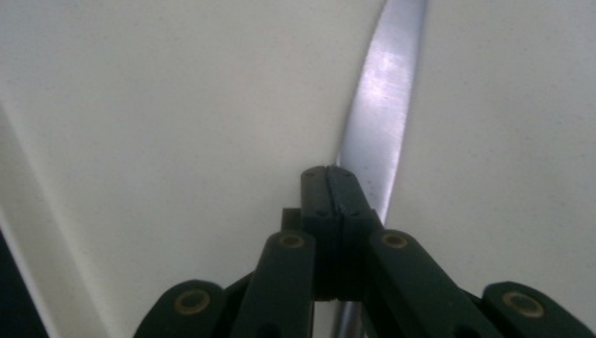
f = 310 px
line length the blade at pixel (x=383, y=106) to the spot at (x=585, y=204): 7.8 cm.
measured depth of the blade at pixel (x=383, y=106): 11.2 cm.
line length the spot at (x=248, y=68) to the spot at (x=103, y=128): 6.3 cm.
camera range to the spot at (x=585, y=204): 10.6 cm.
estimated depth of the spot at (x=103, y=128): 12.1 cm.
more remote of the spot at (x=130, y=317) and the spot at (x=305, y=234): The spot at (x=130, y=317).
